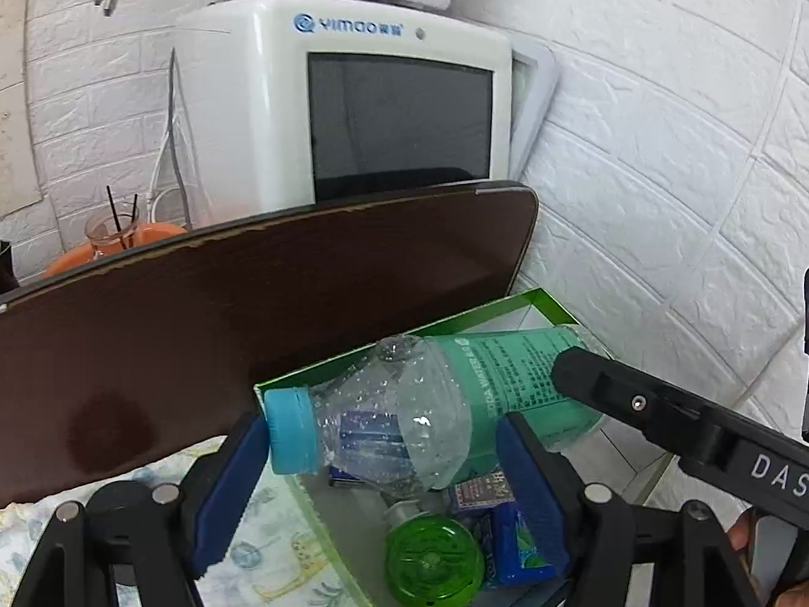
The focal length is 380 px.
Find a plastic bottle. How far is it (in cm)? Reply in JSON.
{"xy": [409, 421], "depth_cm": 11.4}
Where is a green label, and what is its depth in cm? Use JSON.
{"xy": [501, 371], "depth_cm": 12.7}
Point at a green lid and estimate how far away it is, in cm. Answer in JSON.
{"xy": [436, 565], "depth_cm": 18.2}
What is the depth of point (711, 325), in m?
0.21
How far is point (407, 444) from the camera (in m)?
0.11
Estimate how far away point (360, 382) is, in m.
0.12
